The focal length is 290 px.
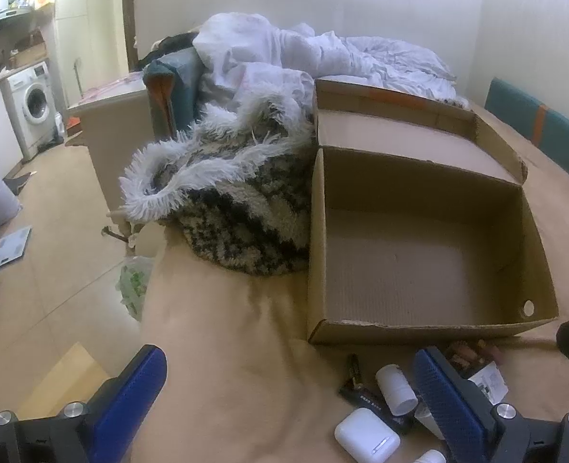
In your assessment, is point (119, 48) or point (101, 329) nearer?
point (101, 329)

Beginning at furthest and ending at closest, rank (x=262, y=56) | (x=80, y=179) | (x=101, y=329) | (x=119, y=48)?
(x=119, y=48) > (x=80, y=179) > (x=101, y=329) > (x=262, y=56)

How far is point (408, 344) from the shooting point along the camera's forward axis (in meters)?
0.277

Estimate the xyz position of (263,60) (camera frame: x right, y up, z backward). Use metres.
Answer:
(-0.051, 0.411, -0.619)

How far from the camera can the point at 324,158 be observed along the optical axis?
0.312 metres

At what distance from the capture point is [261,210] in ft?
1.128

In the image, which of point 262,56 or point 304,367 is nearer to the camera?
point 304,367

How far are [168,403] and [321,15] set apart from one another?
5.965 ft

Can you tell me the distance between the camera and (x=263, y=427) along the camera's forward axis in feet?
0.722

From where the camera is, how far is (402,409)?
0.698 ft

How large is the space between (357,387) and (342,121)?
0.328 m

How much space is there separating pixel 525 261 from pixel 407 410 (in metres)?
0.249

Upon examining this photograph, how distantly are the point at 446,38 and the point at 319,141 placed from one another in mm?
1862

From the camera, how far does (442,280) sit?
13.31 inches

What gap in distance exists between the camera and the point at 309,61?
0.872 metres

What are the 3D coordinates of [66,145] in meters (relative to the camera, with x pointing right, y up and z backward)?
(-1.910, 0.812, -1.992)

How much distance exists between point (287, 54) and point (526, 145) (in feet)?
3.591

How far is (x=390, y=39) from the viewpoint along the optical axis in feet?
4.634

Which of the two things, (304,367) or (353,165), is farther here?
(353,165)

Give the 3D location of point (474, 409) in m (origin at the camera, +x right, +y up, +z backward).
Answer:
(0.054, -0.049, -0.059)

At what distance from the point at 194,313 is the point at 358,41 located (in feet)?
5.614

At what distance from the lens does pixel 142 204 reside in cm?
37.2

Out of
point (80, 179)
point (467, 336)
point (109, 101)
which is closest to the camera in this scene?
point (467, 336)
